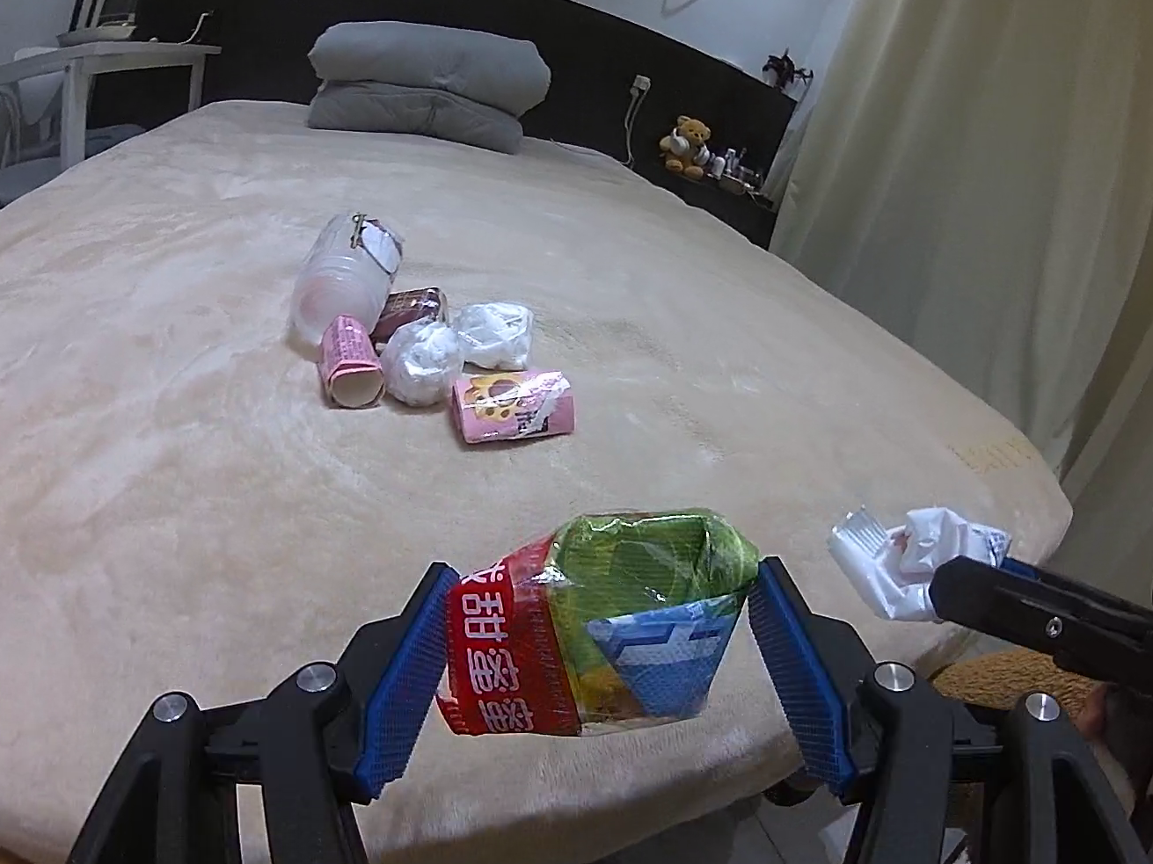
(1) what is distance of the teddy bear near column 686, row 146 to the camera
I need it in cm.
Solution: Maybe 196.2 cm.
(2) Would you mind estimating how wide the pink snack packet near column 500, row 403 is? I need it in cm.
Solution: Around 3.8 cm across.
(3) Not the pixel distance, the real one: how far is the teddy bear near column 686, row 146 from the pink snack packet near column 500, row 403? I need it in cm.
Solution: Estimated: 207.3 cm.
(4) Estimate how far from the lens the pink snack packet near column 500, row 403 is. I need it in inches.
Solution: Looks like 11.2 in.
